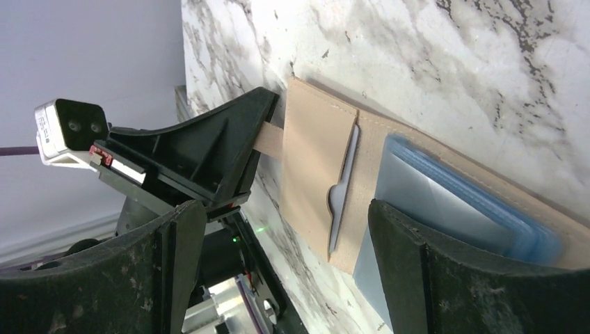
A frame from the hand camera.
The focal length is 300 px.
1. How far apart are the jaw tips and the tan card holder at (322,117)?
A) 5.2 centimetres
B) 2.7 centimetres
A
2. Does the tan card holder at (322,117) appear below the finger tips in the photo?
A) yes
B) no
B
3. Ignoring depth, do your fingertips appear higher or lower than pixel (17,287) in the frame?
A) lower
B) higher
B
